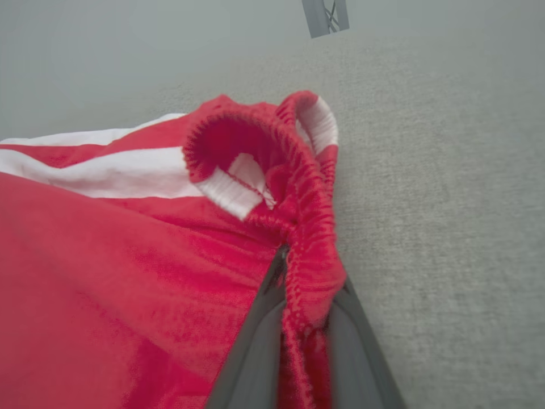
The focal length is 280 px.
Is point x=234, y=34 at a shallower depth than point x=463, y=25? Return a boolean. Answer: False
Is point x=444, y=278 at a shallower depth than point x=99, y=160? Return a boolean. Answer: True
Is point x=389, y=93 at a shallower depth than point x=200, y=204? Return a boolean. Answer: False
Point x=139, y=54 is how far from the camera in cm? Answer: 60.2
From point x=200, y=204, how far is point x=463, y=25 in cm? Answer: 21.1
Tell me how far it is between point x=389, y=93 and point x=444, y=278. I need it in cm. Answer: 11.3
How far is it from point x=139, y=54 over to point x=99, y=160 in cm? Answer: 54.2
